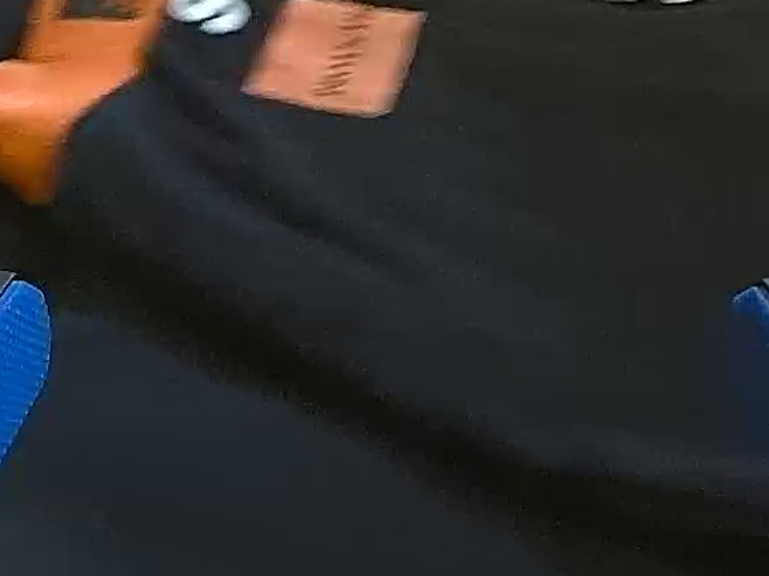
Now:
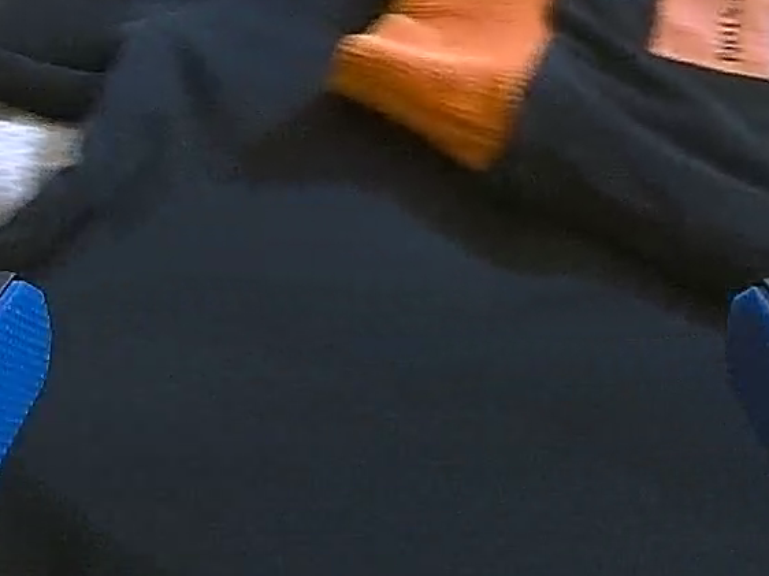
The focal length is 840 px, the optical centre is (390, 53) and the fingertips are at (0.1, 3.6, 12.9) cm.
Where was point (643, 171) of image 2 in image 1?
[162, 218]
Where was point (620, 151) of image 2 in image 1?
[149, 197]
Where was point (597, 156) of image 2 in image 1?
[125, 202]
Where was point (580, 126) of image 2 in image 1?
[120, 171]
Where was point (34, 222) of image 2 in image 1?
out of view
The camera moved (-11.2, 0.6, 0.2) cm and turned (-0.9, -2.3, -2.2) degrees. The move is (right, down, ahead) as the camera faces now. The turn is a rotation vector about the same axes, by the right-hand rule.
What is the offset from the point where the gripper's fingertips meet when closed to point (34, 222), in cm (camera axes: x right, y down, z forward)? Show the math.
Match in image 1: out of view, so can't triangulate
Depth by eye: about 18.4 cm
Right of the camera: about -8.4 cm
Down from the camera: about 4.0 cm
Offset = (right, down, depth) - fingertips = (-8.4, 4.0, 18.4) - (0.1, 3.6, 12.9) = (-8.5, 0.4, 5.5) cm
Between the fingers? no
